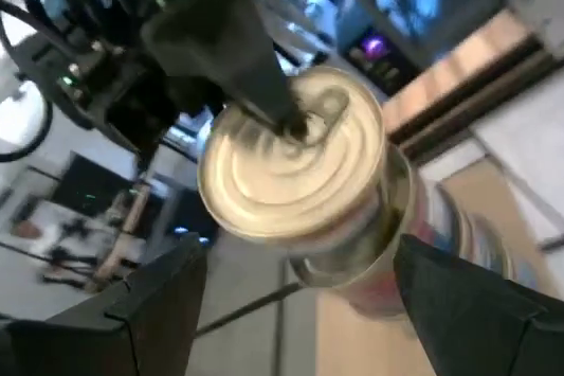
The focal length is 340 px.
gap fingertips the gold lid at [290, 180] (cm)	4
